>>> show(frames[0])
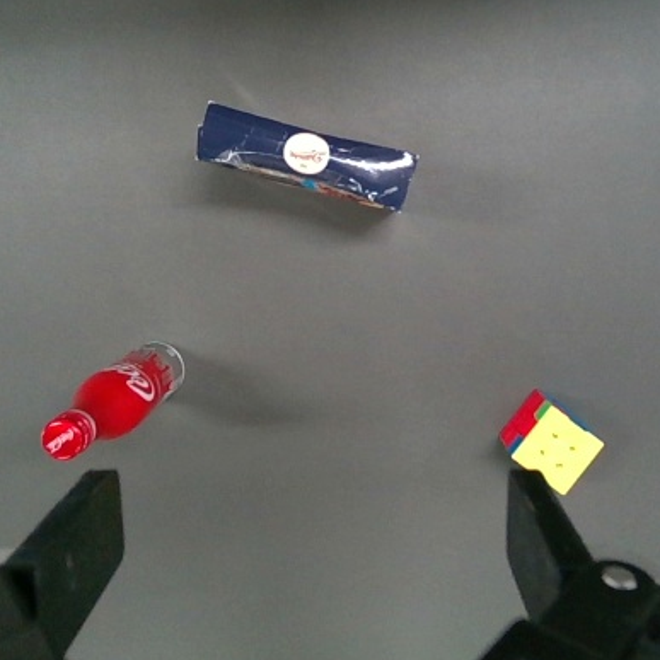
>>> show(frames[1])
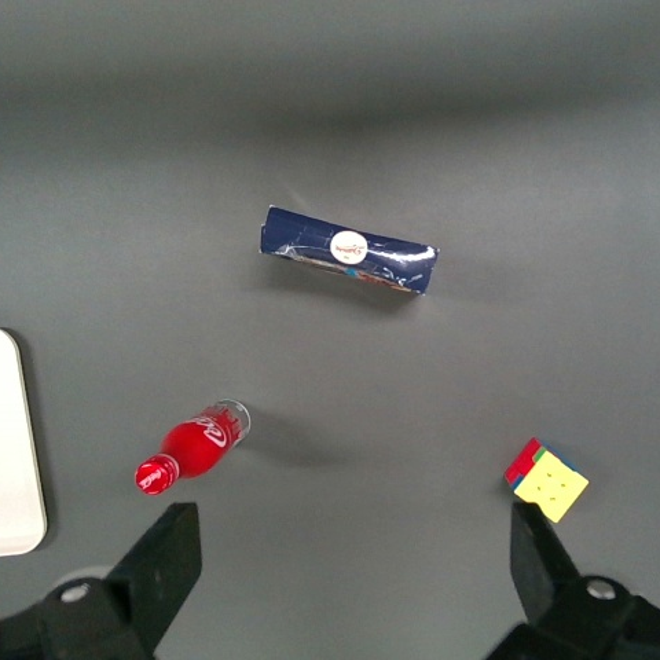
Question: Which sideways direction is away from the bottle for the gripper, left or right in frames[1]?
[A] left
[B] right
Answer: B

